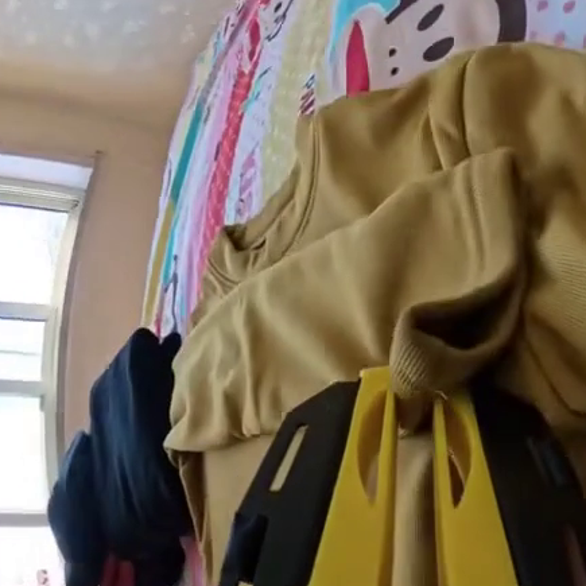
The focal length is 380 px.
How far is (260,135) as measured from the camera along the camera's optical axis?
0.414 metres

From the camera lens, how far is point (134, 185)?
1482mm

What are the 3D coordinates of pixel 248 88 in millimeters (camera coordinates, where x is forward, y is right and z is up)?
(538, -80, 298)

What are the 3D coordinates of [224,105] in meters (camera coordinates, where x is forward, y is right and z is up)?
(0.663, -0.137, 0.333)

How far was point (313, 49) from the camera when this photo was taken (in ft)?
1.164

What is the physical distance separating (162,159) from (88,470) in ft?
4.239

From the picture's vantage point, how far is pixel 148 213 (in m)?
1.477

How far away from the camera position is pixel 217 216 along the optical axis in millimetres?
497

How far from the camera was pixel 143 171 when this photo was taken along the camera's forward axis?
1.505 meters

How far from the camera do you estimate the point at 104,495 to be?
51.4 cm

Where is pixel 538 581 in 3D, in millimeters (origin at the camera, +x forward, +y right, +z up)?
(42, 39, -49)

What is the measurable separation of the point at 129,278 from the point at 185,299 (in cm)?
92.6

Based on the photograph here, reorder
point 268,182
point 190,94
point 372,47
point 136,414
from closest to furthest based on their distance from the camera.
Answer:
point 372,47 < point 268,182 < point 136,414 < point 190,94

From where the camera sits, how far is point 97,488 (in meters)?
0.533

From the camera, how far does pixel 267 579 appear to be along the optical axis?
2.26 inches

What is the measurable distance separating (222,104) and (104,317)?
955 mm

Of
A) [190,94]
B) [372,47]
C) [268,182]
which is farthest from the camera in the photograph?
[190,94]

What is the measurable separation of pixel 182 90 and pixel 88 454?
4.375ft

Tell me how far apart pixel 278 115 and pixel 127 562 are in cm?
65.2

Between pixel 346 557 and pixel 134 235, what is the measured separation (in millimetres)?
1538

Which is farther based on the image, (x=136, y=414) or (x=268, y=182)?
(x=136, y=414)

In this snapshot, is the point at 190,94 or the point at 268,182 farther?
the point at 190,94

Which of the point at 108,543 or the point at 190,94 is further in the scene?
the point at 190,94
